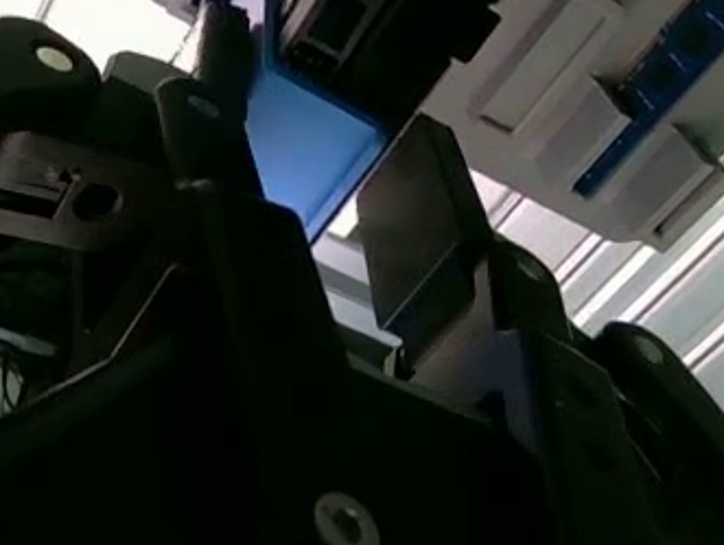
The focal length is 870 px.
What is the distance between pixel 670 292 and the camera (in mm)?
364

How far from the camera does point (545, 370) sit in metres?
0.097

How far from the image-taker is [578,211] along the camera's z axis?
32.5 centimetres

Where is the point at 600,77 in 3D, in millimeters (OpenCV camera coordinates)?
(79, -65, 292)

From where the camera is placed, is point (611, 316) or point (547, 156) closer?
point (547, 156)

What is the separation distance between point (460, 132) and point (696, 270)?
123 mm

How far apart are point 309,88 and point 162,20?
0.170m

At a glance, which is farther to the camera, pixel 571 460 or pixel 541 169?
pixel 541 169

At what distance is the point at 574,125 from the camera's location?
0.960ft

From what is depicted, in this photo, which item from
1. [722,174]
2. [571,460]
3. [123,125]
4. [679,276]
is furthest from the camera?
[679,276]

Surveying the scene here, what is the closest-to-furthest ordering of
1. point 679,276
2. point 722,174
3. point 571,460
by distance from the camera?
1. point 571,460
2. point 722,174
3. point 679,276

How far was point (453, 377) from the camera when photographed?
111mm

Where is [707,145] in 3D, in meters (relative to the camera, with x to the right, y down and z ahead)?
(0.119, -0.045, 0.312)

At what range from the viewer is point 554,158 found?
29.6 centimetres

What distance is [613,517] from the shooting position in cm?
8.3

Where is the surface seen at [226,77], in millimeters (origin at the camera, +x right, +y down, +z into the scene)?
(-19, -28, 121)

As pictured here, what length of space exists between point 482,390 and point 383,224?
0.047 metres

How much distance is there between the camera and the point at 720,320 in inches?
14.78

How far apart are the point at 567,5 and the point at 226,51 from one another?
171mm

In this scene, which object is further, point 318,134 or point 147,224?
point 318,134

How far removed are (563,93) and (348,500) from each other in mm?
240

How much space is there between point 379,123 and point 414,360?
0.034 m

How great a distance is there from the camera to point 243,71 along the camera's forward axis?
4.86 inches
